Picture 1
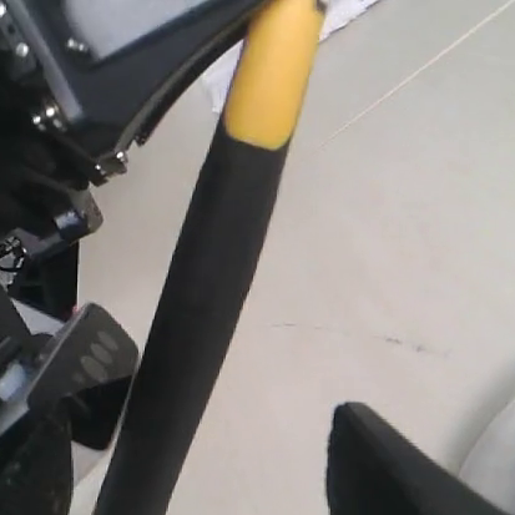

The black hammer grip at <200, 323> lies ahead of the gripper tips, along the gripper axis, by 0.009 m.
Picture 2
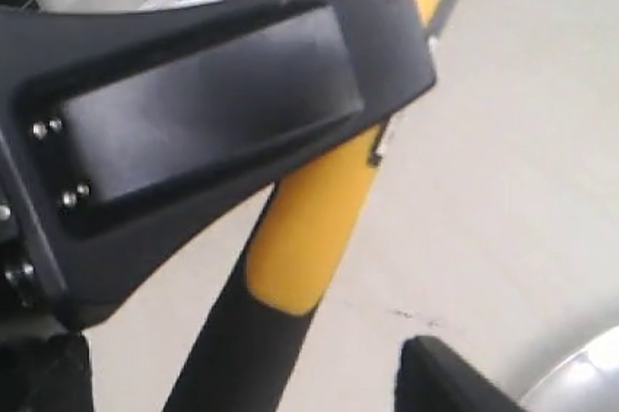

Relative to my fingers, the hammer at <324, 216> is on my right.
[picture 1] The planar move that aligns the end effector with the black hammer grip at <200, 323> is 0.001 m to the left and 0.022 m up.
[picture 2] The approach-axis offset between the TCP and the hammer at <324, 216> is 0.020 m.
